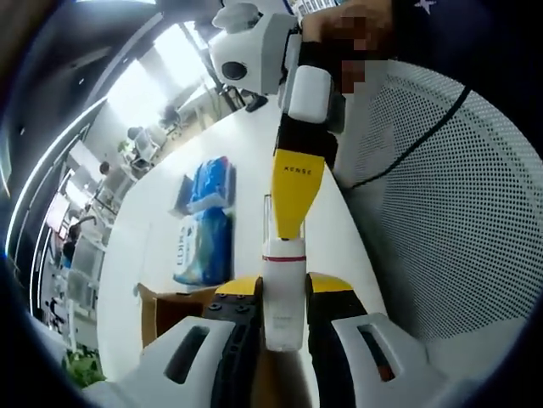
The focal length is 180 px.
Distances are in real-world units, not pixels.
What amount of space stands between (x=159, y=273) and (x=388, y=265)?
0.483 metres

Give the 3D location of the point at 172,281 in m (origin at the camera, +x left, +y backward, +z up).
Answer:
(0.240, -0.321, -0.190)

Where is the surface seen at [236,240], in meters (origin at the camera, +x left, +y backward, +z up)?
(0.079, -0.319, -0.080)

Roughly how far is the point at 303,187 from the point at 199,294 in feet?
0.646

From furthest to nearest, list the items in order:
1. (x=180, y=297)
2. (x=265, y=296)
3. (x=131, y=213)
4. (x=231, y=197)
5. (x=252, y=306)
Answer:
(x=131, y=213) > (x=231, y=197) > (x=180, y=297) > (x=265, y=296) > (x=252, y=306)

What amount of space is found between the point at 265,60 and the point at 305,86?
0.057 m

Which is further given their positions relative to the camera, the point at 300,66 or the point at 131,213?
the point at 131,213

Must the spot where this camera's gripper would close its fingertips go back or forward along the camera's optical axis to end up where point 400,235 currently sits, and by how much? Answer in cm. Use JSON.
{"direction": "forward", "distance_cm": 5.3}

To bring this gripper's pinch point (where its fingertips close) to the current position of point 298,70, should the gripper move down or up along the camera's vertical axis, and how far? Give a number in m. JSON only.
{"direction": "up", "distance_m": 0.119}

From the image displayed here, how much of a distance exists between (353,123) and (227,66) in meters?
0.186

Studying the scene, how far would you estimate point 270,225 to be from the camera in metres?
0.113

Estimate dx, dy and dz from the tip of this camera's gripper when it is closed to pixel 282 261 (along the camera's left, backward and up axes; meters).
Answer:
(-0.005, 0.015, 0.010)

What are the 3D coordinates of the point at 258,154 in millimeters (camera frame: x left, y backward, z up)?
(53, -446, 109)

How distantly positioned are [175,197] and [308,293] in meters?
0.398

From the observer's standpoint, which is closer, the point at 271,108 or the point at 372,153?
the point at 372,153

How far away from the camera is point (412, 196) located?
0.151 m

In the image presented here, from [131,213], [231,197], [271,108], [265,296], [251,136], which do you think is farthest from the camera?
[131,213]

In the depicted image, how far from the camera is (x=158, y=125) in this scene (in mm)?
3694

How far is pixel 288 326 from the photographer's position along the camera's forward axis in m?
0.095

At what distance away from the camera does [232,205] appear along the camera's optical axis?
0.378 metres

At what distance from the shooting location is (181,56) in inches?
116.94

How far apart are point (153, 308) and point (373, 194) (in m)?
0.491

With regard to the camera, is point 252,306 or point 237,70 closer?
point 252,306

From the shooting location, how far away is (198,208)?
1.195 feet

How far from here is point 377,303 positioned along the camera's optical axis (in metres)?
0.174

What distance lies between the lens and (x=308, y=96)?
8.3 centimetres

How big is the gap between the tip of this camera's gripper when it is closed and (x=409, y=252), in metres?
0.157
